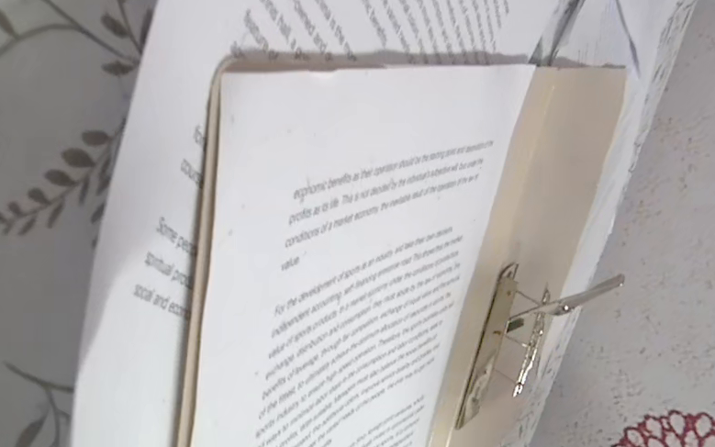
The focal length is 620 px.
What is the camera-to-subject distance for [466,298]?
13.26 inches

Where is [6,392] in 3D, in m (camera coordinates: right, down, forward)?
(-0.062, 0.028, 0.096)

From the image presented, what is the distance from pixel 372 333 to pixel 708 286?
0.701 metres

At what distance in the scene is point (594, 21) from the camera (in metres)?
0.400

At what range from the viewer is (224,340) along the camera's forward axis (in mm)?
151

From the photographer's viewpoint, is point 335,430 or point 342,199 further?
point 335,430

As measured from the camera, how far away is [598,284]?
0.834m

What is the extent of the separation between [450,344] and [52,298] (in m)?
0.258

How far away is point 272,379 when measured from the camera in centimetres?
17.9

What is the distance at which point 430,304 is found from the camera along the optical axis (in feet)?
0.930

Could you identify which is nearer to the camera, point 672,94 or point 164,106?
point 164,106

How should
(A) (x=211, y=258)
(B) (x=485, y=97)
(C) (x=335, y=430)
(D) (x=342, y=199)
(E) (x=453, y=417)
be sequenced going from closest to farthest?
(A) (x=211, y=258) < (D) (x=342, y=199) < (C) (x=335, y=430) < (B) (x=485, y=97) < (E) (x=453, y=417)

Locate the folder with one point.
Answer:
[579,144]

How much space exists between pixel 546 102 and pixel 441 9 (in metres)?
0.158

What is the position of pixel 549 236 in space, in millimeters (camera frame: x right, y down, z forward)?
(127, 10, 489)

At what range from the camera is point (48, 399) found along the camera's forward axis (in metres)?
0.105

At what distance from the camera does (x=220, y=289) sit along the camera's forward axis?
143mm

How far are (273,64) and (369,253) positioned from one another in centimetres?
9.0
